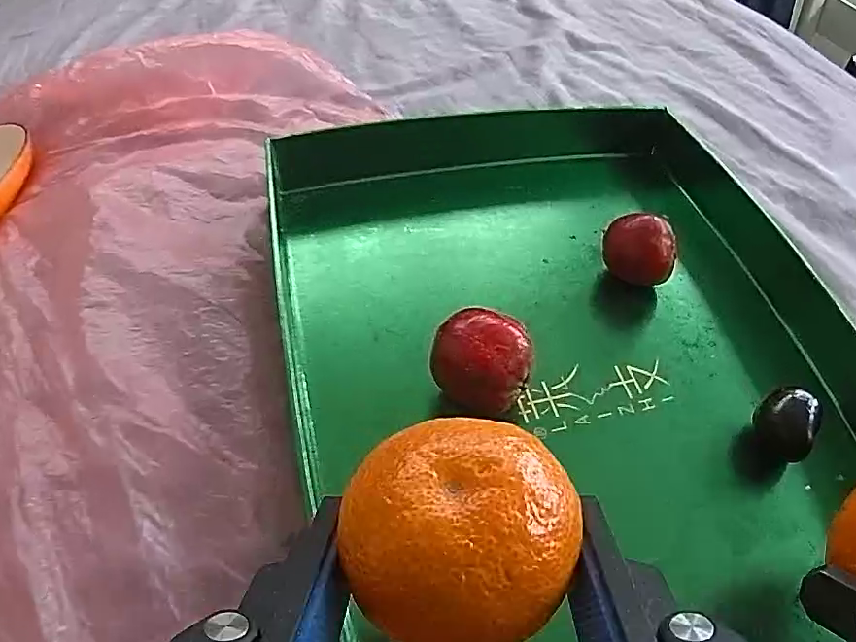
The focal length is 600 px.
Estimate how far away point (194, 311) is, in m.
0.220
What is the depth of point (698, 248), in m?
0.275
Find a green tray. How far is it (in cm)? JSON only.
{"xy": [399, 222], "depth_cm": 27.2}
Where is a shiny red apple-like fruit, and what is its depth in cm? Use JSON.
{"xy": [480, 354], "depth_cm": 19.1}
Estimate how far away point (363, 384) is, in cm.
21.7
